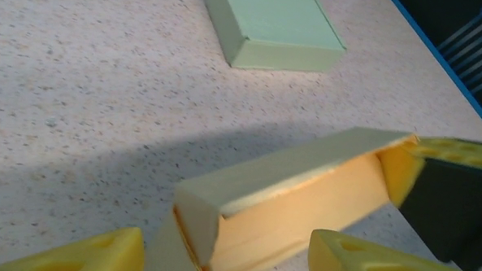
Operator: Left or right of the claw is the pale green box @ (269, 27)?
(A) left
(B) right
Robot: B
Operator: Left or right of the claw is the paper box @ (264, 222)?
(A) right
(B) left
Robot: A
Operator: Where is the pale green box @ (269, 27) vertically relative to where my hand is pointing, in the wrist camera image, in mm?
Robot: Up 14 mm.
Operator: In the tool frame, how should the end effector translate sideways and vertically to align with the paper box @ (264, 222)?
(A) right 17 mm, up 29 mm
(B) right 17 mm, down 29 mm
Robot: B
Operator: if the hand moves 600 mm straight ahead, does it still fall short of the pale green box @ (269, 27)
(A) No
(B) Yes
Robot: A
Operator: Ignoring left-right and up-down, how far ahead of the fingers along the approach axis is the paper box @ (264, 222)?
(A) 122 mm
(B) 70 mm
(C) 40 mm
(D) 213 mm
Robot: C
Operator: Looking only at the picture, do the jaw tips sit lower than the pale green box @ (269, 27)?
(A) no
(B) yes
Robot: B
